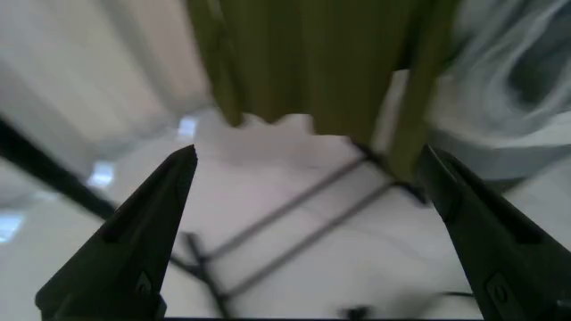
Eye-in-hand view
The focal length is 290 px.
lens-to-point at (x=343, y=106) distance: 0.557 m
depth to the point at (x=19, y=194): 1.155 m
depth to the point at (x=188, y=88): 1.270 m
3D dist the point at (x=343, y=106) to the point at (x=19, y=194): 1.343 m
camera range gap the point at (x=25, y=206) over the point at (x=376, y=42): 0.738 m
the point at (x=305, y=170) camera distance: 1.111 m
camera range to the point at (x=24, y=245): 1.082 m
